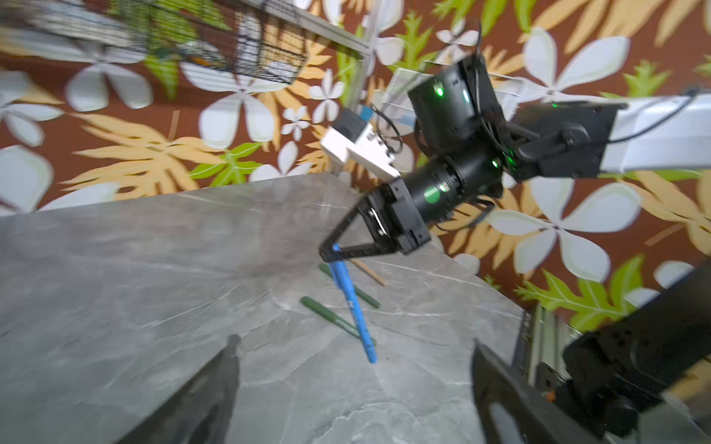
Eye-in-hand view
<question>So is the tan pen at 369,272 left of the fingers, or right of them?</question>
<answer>Right</answer>
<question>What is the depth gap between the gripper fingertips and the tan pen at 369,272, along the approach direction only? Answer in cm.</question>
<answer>~36.6 cm</answer>
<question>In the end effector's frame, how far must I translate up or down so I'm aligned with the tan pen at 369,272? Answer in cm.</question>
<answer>Down 24.5 cm</answer>
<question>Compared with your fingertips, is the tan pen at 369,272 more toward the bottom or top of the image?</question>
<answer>Top</answer>
